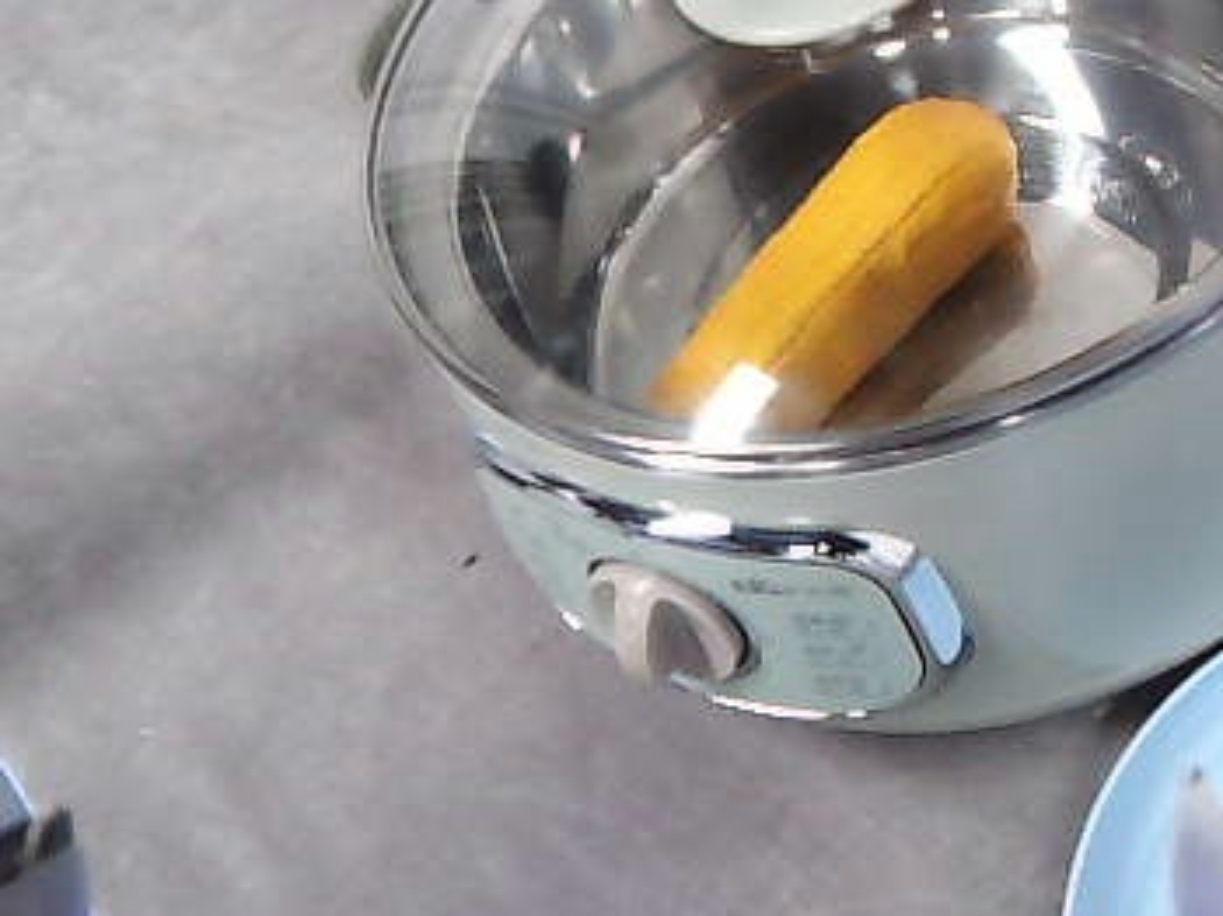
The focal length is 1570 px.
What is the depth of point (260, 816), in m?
0.466
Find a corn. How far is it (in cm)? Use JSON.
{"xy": [920, 194], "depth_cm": 38.7}
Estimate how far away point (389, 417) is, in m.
0.538
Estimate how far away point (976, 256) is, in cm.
40.7
